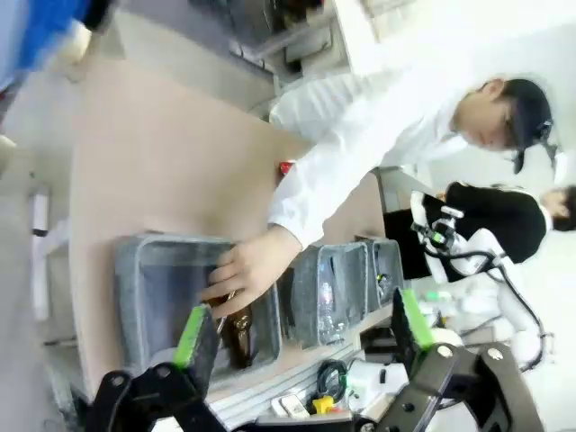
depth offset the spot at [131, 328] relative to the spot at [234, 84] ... -165cm
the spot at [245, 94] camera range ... 209cm
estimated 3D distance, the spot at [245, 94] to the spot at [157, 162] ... 175cm
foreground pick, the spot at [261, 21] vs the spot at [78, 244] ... the spot at [78, 244]
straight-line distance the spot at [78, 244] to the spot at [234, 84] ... 188cm
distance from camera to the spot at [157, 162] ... 51cm
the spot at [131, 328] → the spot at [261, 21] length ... 271cm
